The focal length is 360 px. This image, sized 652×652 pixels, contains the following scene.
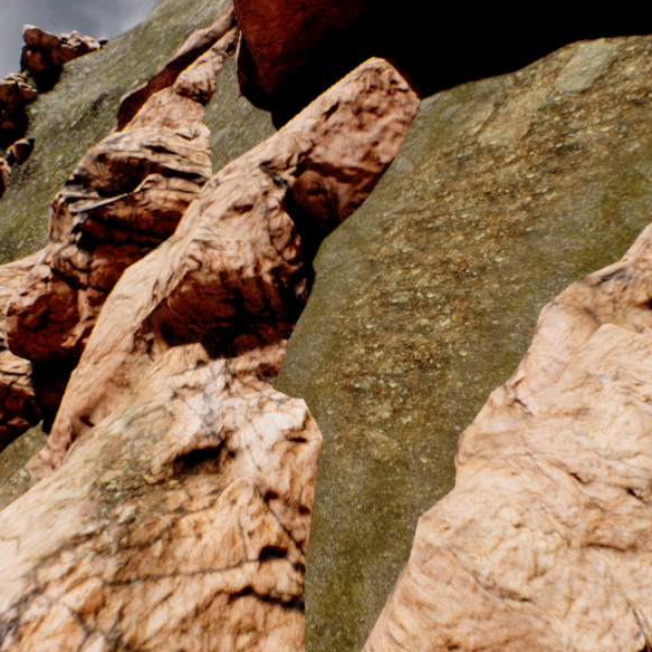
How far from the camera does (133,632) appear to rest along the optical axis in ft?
25.4

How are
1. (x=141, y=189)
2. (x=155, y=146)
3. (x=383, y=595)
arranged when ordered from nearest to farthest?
(x=383, y=595) < (x=141, y=189) < (x=155, y=146)

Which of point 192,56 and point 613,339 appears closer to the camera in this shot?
point 613,339

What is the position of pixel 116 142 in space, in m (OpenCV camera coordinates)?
(-13.65, -11.98, 22.79)

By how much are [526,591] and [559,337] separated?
16.5 feet

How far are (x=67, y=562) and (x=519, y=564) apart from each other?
9.42 m

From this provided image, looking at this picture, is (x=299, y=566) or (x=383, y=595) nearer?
(x=383, y=595)

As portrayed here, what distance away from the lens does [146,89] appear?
3376cm

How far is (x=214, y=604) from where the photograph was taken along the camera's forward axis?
8653mm

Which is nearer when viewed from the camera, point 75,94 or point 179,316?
point 179,316

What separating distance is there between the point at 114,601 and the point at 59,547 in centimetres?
187

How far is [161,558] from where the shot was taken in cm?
865

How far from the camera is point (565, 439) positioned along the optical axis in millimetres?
6401

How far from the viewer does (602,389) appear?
641 centimetres

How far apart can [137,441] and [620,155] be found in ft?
52.7

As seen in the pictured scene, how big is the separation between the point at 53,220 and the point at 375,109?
20.7 metres

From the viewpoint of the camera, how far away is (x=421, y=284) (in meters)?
11.4

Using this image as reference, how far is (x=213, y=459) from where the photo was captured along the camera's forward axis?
11.4 meters

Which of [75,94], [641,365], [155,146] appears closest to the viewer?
[641,365]

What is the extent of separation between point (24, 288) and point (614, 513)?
26.8 metres

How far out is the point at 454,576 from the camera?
6156 millimetres

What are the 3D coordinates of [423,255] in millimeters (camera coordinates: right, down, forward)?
(3238, -2370, 11853)

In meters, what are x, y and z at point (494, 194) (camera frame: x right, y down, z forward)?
(5.36, -4.21, 11.37)
